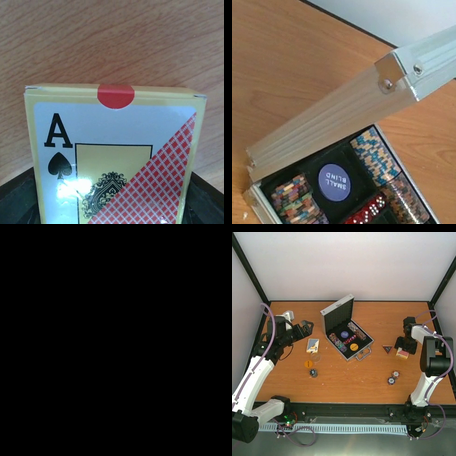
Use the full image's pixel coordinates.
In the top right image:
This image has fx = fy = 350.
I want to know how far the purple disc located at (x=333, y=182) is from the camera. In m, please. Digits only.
0.423
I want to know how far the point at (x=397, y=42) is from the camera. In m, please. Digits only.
0.674
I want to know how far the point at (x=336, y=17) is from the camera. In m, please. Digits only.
0.611
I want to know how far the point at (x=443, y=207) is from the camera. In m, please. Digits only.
0.541
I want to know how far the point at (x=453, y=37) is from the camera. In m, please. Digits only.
0.243
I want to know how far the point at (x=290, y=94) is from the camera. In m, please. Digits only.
0.458
